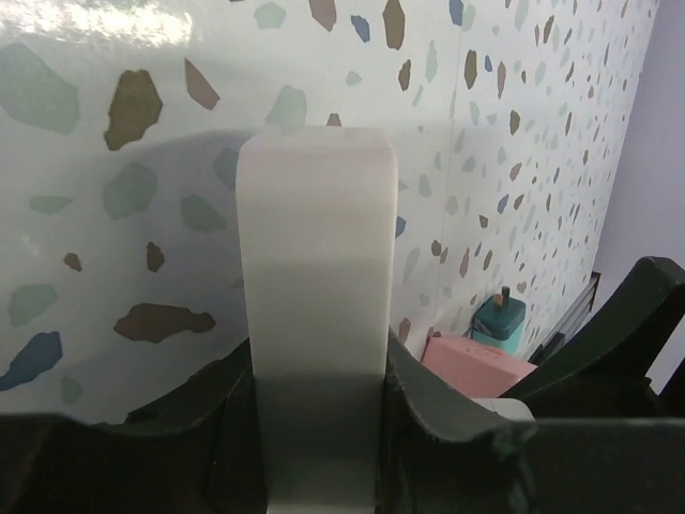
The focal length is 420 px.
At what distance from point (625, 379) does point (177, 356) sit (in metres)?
0.163

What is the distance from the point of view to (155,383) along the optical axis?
0.416 feet

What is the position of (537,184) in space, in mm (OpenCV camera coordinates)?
(160, -64, 352)

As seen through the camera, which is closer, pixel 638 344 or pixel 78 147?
pixel 78 147

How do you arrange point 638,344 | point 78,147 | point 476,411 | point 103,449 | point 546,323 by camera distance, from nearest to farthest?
point 103,449 < point 476,411 < point 78,147 < point 638,344 < point 546,323

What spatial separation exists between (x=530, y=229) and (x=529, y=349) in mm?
186

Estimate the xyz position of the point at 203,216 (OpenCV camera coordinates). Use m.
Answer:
(-0.043, -0.013, 0.124)

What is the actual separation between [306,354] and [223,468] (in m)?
0.029

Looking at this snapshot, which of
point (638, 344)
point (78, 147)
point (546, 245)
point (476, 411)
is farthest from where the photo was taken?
point (546, 245)

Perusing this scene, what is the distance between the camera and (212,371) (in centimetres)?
9.7

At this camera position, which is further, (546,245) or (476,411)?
(546,245)

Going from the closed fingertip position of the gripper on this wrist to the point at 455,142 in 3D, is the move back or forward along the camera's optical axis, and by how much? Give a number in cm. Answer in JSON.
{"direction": "forward", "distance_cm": 7.8}

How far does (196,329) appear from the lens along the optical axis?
0.133 m

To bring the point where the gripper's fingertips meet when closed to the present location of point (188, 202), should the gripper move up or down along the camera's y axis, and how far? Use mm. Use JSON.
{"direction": "up", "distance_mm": 41}

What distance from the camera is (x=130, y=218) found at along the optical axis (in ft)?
0.355

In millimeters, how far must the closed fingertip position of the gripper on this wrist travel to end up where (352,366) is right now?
52

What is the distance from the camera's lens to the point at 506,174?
0.963 ft

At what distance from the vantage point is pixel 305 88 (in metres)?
0.140

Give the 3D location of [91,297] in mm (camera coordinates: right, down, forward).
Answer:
(-66, 9, 106)

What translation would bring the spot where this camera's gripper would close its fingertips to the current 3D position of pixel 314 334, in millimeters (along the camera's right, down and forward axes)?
(0, -8, -56)

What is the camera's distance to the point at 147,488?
0.052 metres

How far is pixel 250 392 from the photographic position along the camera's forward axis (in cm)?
9.3

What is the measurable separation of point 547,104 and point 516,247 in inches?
4.52

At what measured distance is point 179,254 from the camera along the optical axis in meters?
0.121

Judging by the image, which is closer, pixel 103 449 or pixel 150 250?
pixel 103 449

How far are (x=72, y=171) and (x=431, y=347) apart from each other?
21.9 cm

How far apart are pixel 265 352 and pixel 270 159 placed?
4.3 cm
